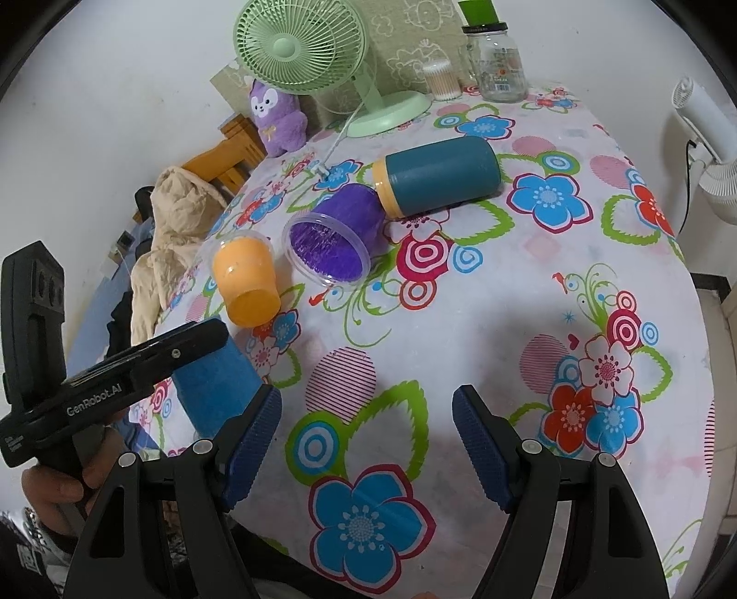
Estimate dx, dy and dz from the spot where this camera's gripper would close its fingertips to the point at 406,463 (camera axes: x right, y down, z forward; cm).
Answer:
(2.3, 5.3, 2.4)

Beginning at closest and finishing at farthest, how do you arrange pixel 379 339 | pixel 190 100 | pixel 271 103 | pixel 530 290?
pixel 530 290 < pixel 379 339 < pixel 271 103 < pixel 190 100

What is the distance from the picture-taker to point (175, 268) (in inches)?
24.04

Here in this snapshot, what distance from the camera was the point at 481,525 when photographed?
0.378 ft

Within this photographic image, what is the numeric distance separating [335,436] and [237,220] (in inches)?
17.48

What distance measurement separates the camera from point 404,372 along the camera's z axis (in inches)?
7.31

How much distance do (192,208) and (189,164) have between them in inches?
7.05

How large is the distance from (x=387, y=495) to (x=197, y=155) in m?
1.01

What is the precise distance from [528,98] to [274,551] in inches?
25.20

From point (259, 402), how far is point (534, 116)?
44.9cm

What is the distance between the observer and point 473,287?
19.3 cm

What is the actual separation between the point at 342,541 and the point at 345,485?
0.133 ft

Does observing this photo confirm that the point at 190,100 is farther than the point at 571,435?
Yes

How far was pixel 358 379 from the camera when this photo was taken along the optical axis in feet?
0.65

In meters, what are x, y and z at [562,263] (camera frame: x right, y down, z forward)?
(0.143, -0.037, 0.168)

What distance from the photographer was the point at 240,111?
555 millimetres

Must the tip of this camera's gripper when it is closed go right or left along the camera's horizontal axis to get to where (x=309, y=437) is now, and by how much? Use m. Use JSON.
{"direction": "left", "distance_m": 0.042}

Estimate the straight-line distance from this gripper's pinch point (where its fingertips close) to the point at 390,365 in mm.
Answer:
66

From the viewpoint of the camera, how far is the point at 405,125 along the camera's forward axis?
0.39 m

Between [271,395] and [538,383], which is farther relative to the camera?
[538,383]

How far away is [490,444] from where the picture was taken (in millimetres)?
75

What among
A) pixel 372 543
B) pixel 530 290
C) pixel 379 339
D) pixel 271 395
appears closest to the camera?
pixel 271 395

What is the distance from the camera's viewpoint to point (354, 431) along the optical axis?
0.18 meters

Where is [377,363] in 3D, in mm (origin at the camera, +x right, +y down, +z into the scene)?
(8, 34, 198)

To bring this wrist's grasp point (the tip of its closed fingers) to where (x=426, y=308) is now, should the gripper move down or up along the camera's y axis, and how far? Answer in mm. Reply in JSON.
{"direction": "up", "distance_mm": 42}

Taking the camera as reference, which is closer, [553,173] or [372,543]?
[372,543]

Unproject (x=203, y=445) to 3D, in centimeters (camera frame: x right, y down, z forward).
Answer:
(-5.1, 4.1, 7.2)
